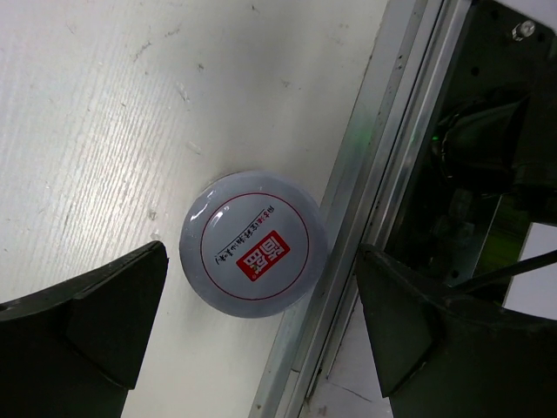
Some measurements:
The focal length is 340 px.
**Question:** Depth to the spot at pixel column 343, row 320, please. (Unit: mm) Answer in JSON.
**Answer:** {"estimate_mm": 247}

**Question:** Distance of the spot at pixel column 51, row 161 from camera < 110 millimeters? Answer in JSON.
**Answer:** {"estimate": false}

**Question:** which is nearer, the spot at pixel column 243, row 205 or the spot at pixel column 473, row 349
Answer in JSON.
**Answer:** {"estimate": "spot at pixel column 473, row 349"}

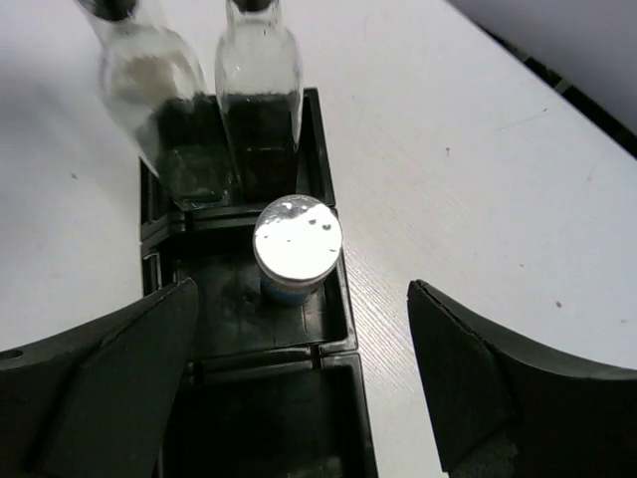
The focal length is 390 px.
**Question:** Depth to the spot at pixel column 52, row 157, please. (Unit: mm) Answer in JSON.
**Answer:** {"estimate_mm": 405}

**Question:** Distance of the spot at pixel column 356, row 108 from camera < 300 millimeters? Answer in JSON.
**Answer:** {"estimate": false}

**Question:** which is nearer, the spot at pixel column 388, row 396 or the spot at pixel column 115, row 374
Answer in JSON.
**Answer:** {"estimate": "spot at pixel column 115, row 374"}

